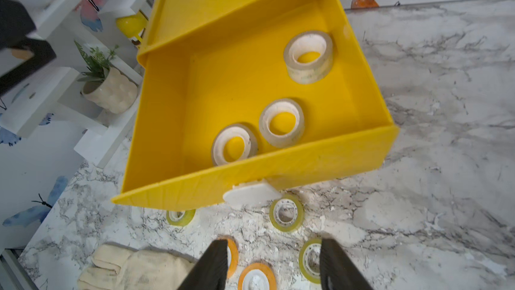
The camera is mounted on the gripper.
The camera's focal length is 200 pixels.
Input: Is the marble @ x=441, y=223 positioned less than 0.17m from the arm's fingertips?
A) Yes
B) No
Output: B
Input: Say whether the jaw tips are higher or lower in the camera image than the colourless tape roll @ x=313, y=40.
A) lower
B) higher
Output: A
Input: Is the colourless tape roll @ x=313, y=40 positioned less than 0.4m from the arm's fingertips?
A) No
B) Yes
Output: B
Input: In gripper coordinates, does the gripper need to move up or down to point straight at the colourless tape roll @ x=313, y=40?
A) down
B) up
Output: B
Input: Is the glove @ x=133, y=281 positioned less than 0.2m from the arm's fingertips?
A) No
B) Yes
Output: A
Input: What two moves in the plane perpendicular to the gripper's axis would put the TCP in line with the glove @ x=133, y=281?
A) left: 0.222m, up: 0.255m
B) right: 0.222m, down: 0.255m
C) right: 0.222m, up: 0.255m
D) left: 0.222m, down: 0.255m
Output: D
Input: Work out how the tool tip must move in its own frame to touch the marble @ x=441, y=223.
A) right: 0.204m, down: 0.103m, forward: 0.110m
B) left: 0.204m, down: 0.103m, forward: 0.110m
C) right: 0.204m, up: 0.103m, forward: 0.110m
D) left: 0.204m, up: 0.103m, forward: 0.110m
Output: A
